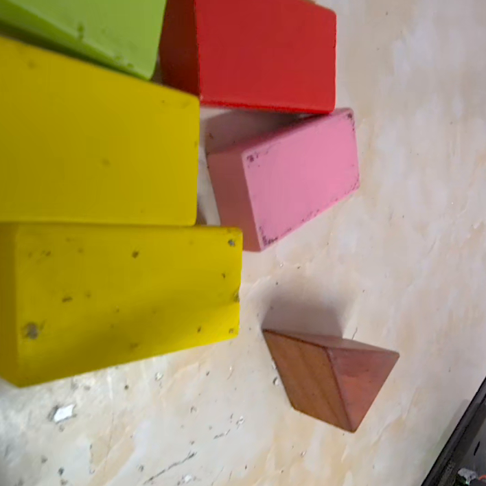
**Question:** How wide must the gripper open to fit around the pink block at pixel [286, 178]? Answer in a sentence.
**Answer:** For the pink block at pixel [286, 178], the width is 29 mm.

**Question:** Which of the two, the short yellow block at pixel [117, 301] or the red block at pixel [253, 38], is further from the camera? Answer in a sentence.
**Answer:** Between the short yellow block at pixel [117, 301] and the red block at pixel [253, 38], the more distant from the lens is the red block.

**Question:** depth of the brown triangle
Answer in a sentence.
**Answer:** The z-distance from the camera to the brown triangle is 160 mm.

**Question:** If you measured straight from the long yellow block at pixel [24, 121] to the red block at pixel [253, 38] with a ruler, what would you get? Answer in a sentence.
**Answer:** The segment joining the long yellow block at pixel [24, 121] and the red block at pixel [253, 38] has a length of 65 mm.

